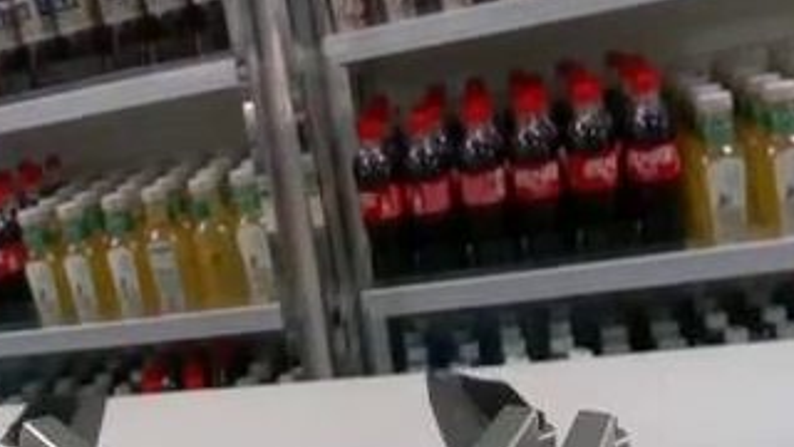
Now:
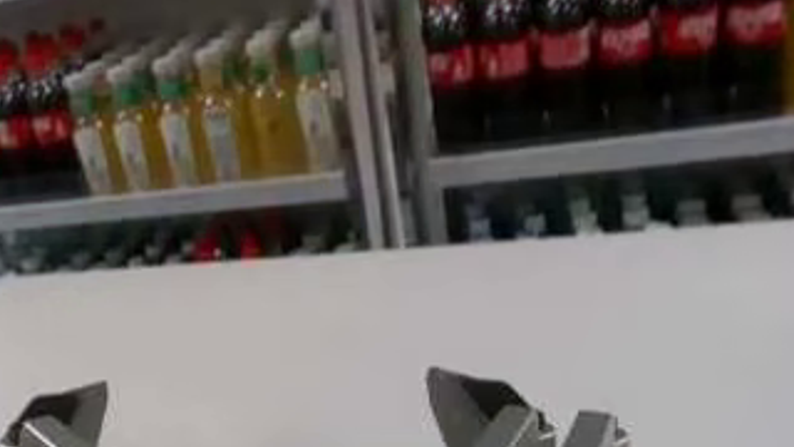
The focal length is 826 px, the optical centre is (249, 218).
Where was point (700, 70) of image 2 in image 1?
[608, 206]
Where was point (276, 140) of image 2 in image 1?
[219, 272]
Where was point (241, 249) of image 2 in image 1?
[187, 379]
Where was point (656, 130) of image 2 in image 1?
[572, 261]
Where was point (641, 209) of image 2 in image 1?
[567, 337]
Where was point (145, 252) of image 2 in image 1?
[95, 381]
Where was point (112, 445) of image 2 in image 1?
out of view
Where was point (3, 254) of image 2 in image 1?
out of view
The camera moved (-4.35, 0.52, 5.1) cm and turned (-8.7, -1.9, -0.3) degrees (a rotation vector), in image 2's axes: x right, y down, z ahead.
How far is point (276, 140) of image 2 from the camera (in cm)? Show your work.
Same point in image 1: (219, 272)
Lens distortion: small
Corrected for the turn = (219, 272) rotated by (8.7, 1.9, 0.3) degrees = (246, 146)
Disparity in x = 246 − 276 = -30 px
Pixels from centre = 246 − 249 = -3 px
Depth = (focal length × move right − pixels from centre × move ahead) / disparity = (826 × (-4.35) − (-3) × 5.1) / (-30) = (-3593.1 − (-15.3)) / (-30) = -3577.8 / (-30) = 119.3 cm
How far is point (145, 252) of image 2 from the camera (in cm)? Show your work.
Same point in image 1: (95, 381)
Lens distortion: small
Corrected for the turn = (95, 381) rotated by (8.7, 1.9, 0.3) degrees = (125, 252)
Disparity in x = 125 − 145 = -20 px
Pixels from centre = 125 − 249 = -124 px
Depth = (focal length × move right − pixels from centre × move ahead) / disparity = (826 × (-4.35) − (-124) × 5.1) / (-20) = (-3593.1 − (-632.4)) / (-20) = -2960.7 / (-20) = 148.0 cm
